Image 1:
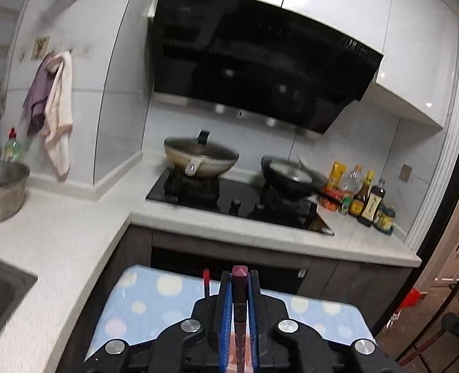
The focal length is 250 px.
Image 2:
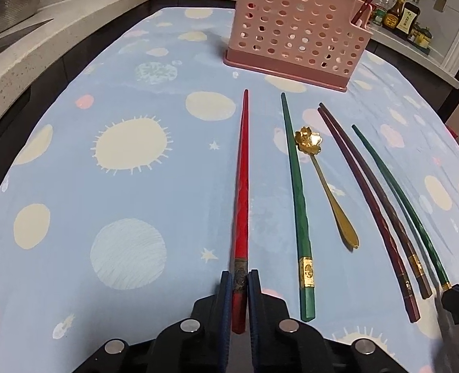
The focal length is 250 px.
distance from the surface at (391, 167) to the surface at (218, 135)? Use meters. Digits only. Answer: 0.187
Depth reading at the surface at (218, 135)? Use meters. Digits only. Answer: 0.209
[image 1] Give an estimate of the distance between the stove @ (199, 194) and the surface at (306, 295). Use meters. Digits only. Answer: 0.624
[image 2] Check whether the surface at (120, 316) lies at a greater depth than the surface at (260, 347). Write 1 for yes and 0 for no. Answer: 1
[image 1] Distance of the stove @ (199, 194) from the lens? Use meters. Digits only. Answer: 0.999
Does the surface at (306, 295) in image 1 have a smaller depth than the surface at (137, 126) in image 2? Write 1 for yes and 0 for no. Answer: 0
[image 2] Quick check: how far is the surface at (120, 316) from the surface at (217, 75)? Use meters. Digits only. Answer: 0.267
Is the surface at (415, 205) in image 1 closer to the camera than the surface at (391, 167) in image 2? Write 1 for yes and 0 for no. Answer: 0
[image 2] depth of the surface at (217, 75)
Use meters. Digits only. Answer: 0.279
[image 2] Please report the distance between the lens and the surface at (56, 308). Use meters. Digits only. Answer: 0.104
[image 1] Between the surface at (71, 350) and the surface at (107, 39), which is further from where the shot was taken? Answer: surface at (107, 39)
